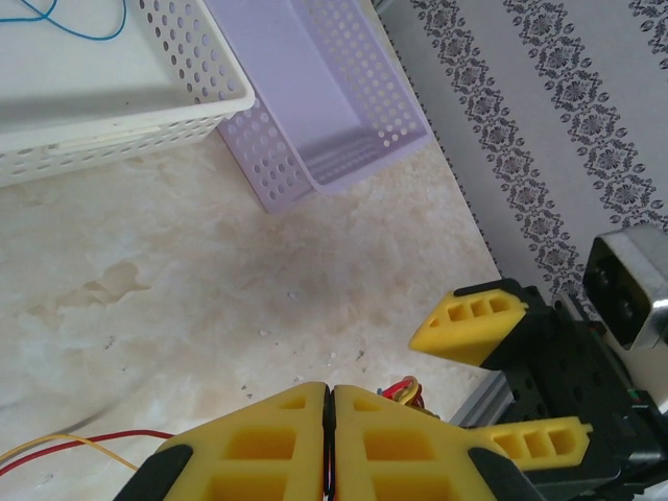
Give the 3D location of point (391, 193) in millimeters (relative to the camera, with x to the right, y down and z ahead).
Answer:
(91, -84, 574)

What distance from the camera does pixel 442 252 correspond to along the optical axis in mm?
609

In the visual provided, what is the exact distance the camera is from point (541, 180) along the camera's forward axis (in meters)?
0.698

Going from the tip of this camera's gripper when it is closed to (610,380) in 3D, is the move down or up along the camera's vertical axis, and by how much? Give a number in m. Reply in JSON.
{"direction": "down", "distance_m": 0.025}

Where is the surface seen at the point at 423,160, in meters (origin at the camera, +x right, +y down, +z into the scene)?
(0.156, -0.152, 0.667)

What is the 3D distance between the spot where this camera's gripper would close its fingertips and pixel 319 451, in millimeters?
31

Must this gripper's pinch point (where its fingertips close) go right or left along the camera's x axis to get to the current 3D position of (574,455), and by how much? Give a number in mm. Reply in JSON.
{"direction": "right", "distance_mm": 103}

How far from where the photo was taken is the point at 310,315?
1.341ft

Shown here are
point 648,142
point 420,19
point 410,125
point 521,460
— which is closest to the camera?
point 521,460

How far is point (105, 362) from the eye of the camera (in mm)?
280

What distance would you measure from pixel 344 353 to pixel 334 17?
0.430 meters

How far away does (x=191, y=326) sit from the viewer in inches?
12.89

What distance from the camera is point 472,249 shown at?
0.673 m

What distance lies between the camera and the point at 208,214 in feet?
1.220

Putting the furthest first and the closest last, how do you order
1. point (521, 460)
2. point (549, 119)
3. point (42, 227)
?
point (549, 119)
point (42, 227)
point (521, 460)

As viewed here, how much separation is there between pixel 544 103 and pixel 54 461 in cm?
76.6

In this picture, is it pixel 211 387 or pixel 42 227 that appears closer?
pixel 42 227

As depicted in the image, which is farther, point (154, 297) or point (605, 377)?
point (154, 297)

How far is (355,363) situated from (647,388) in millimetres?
271

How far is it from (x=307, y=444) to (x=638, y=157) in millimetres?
733

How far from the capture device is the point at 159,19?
14.52 inches

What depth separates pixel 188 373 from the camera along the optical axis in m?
0.313

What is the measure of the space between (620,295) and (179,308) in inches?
11.33

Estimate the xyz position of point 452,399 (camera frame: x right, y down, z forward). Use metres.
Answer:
(0.157, 0.181, 0.510)

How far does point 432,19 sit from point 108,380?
2.569 ft

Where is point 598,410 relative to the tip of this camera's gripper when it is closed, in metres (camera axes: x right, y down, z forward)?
(0.124, 0.038, 0.093)
